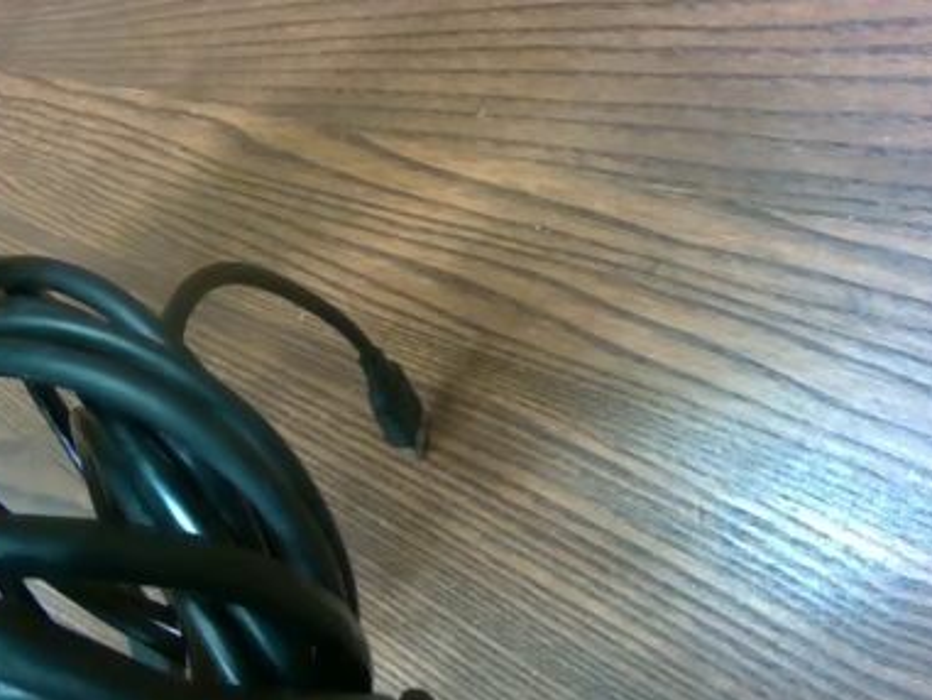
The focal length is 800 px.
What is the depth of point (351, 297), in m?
0.267
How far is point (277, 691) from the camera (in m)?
0.082
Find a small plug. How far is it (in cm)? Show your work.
Pixel: (395, 400)
Opposite edges: (372, 350), (420, 460)
Size in the image = √((420 − 372)² + (460 − 350)²) = 120 px
Physical size ≈ 3.6 cm
Depth = focal length × physical size ÷ size in the image = 800 × 3.6 ÷ 120 = 24.0 cm
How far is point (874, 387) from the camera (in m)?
0.180
